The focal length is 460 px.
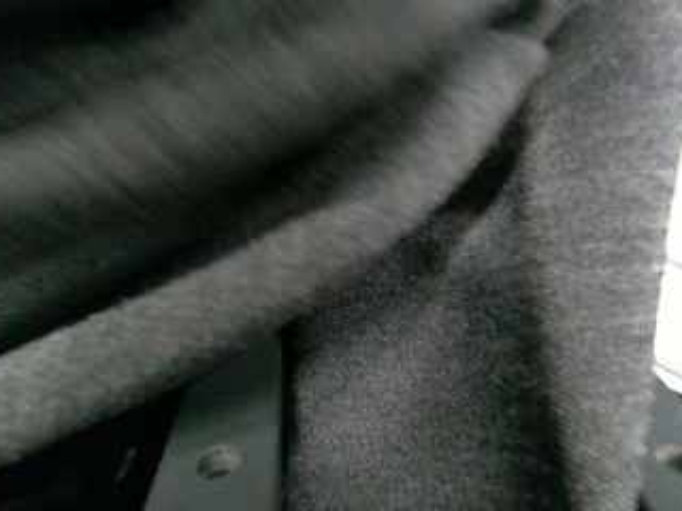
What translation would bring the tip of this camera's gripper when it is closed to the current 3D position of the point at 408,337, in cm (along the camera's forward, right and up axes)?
(-4.0, -0.4, -1.1)

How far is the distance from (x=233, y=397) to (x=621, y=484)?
0.160 ft

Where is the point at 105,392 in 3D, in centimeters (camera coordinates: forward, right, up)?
(6.2, -3.1, -1.8)

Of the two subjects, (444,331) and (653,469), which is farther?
(444,331)

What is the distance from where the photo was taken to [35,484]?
0.186ft

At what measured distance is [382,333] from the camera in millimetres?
72

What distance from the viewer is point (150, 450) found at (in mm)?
63

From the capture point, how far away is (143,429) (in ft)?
0.212

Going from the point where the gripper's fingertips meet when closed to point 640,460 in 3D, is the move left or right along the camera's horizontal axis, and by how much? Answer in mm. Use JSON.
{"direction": "right", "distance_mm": 21}

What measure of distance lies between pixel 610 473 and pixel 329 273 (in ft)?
0.143

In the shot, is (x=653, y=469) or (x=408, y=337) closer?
(x=653, y=469)

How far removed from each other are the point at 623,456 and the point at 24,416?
7.3 cm

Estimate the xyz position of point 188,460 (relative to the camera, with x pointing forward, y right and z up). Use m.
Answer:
(0.053, -0.017, -0.023)

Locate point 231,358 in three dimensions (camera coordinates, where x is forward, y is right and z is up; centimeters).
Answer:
(7.2, -1.7, -1.6)

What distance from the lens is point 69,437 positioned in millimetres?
61

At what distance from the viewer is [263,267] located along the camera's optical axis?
0.228 feet

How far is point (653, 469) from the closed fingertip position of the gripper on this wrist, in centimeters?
6.8

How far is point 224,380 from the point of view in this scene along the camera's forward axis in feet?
0.221

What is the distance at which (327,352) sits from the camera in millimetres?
72

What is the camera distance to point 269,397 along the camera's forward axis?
2.48 inches

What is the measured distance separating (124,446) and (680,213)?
219 mm

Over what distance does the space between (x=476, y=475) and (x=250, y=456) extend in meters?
0.031

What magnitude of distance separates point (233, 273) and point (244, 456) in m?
0.027
